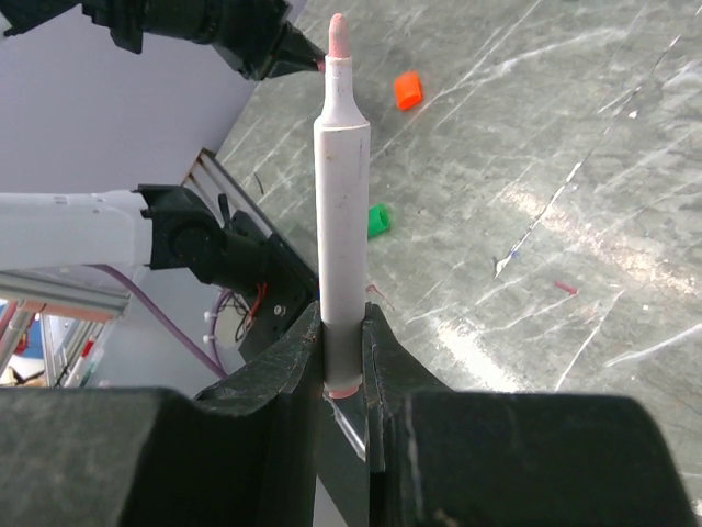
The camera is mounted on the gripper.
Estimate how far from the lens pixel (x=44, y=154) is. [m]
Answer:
0.584 m
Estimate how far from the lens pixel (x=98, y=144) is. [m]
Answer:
0.615 m
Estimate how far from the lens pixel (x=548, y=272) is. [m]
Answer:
0.306 m
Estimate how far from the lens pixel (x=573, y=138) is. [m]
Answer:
0.321 m
